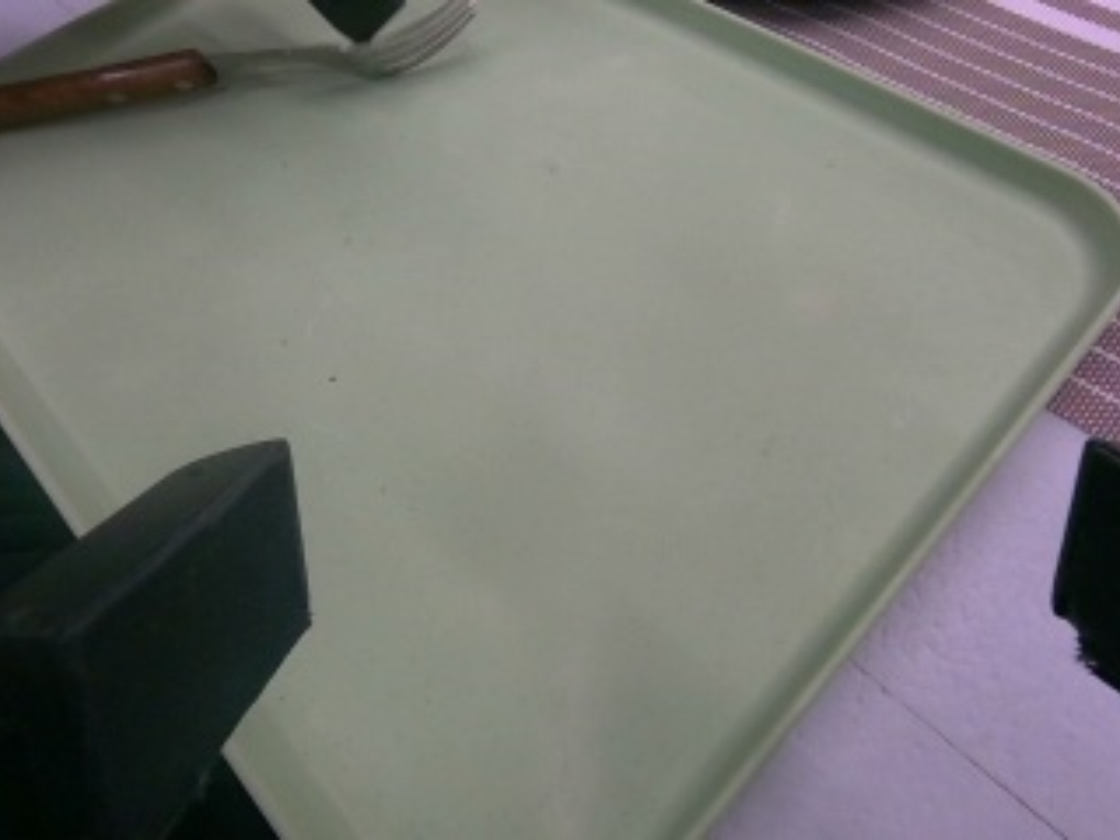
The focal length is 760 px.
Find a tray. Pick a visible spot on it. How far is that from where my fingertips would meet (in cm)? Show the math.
Where the fingertips would meet: at (668, 463), depth ≈ 11.2 cm
Tray: at (649, 309), depth ≈ 22.7 cm
Forward = object depth - fingertip depth = 22.7 - 11.2 = 11.5 cm
Right of the fingertips ≈ 0.3 cm
Down from the fingertips ≈ -3.9 cm
Straight-line distance = √(forward² + right² + down²) = √(11.5² + 0.3² + (-3.9)²) = 12.1 cm
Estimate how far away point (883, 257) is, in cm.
22.8
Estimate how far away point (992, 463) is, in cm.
18.2
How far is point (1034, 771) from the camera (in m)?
0.160
